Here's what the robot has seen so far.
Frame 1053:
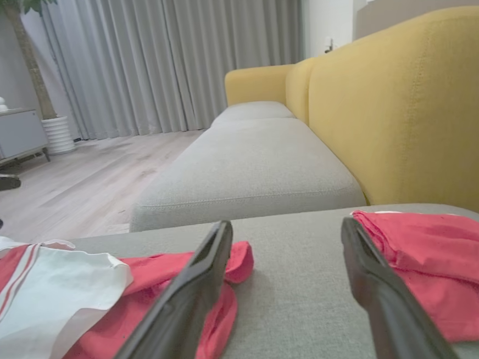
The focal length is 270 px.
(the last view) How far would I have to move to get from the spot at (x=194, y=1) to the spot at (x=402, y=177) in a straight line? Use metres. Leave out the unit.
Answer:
3.46
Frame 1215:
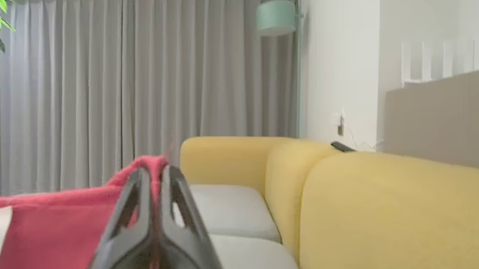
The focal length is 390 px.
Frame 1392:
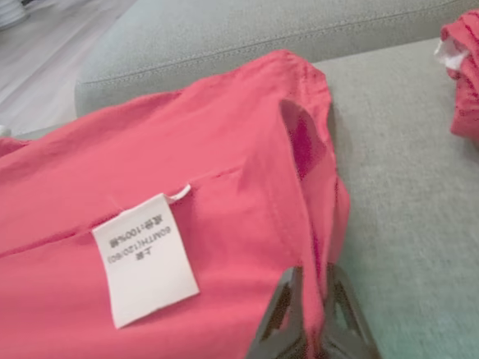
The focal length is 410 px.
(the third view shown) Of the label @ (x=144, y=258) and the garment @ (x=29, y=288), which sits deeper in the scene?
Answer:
garment
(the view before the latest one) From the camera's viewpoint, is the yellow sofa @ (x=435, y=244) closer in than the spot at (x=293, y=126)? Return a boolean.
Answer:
true
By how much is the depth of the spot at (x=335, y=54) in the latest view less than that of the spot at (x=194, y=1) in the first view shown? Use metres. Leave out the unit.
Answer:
2.78
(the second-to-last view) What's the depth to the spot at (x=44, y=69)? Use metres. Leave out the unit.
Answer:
3.41
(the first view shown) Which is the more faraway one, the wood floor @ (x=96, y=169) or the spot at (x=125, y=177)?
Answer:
wood floor @ (x=96, y=169)
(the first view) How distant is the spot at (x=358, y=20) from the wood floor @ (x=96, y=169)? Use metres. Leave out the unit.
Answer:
2.14
